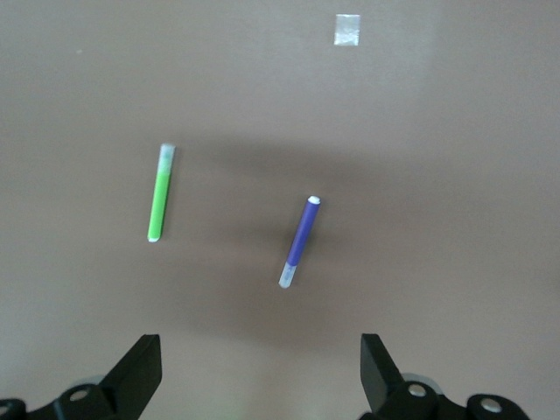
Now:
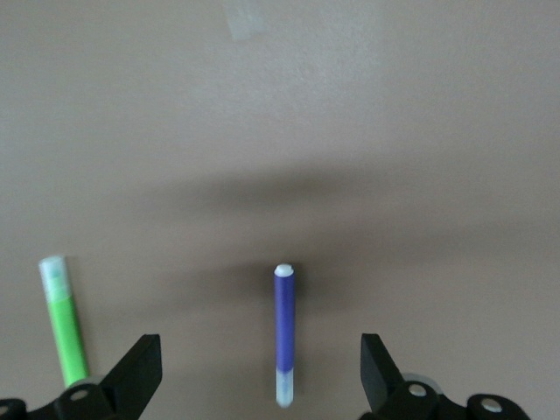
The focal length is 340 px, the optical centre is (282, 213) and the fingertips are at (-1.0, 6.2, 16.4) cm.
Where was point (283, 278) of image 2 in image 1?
[312, 205]
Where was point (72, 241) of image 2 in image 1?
[182, 139]
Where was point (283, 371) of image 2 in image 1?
[290, 265]
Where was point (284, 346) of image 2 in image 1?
[297, 249]
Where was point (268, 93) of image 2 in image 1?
[343, 85]
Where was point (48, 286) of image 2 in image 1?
[160, 162]
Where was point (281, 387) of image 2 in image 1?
[285, 274]
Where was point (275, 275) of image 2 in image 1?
[307, 201]
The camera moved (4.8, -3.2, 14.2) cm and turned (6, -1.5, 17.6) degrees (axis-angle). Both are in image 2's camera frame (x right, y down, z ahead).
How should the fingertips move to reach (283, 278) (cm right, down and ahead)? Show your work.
In image 1: (312, 205)
Lens distortion: small
Corrected for the turn = (312, 205) rotated by (-6, 1.5, -17.6) degrees = (323, 230)
Disparity in y = 230 − 278 = -48 px
Pixels from centre = 230 − 213 = 17 px
Depth = (focal length × move down − pixels from centre × move ahead) / disparity = (340 × (-3.2) − 17 × 14.2) / (-48) = (-1088 − 241.4) / (-48) = -1329.4 / (-48) = 27.7 cm
Right of the camera = (x − centre x) × depth / focal length = (283 − 282) × 27.7 / 340 = 0.1 cm
Down from the camera = (y − centre y) × depth / focal length = (278 − 213) × 27.7 / 340 = 5.3 cm
From the fingertips = (right, down, depth) − fingertips = (0.1, 5.3, 27.7) − (-1.0, 6.2, 16.4) = (1.1, -0.9, 11.3) cm
Is that point where the fingertips would close? no
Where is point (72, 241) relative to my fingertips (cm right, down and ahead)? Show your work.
In image 1: (182, 139)
Lens distortion: small
Corrected for the turn = (182, 139) rotated by (-6, 1.5, -17.6) degrees = (181, 207)
Disparity in x = 181 − 72 = 109 px
Pixels from centre = 181 − 282 = -101 px
Depth = (focal length × move right − pixels from centre × move ahead) / disparity = (340 × 4.8 − (-101) × 14.2) / 109 = (1632 − (-1434.2)) / 109 = 3066.2 / 109 = 28.1 cm
Right of the camera ≈ -17.6 cm
Down from the camera ≈ 2.3 cm
From the fingertips = (right, down, depth) − fingertips = (-17.6, 2.3, 28.1) − (-1.0, 6.2, 16.4) = (-16.6, -3.9, 11.7) cm
Is that point where the fingertips would close? no
